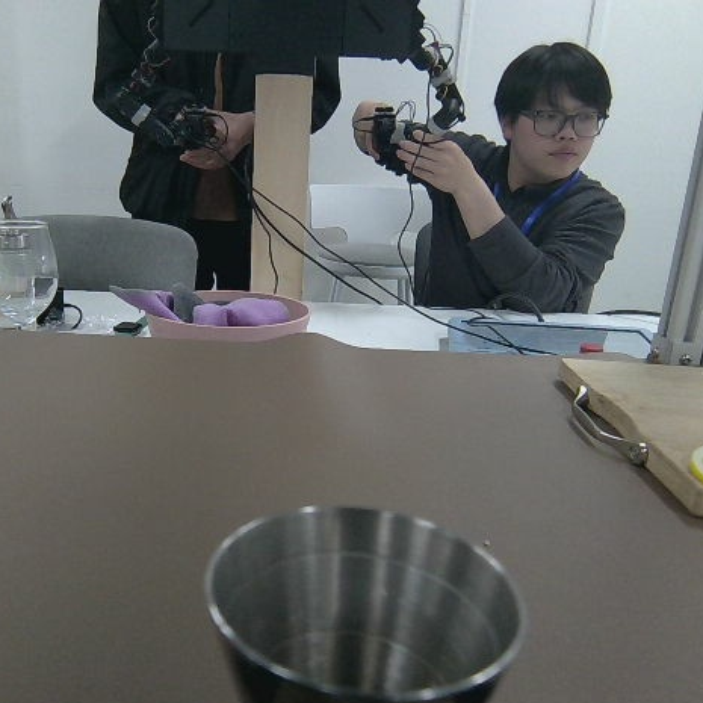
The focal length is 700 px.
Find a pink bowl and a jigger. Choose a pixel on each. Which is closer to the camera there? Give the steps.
Pink bowl: pixel (161, 325), depth ≈ 76.8 cm
Jigger: pixel (356, 616), depth ≈ 12.7 cm
Depths: 12.7 < 76.8
Closer: jigger
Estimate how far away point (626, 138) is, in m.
2.38
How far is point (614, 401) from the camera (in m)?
0.49
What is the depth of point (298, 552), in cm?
12.5
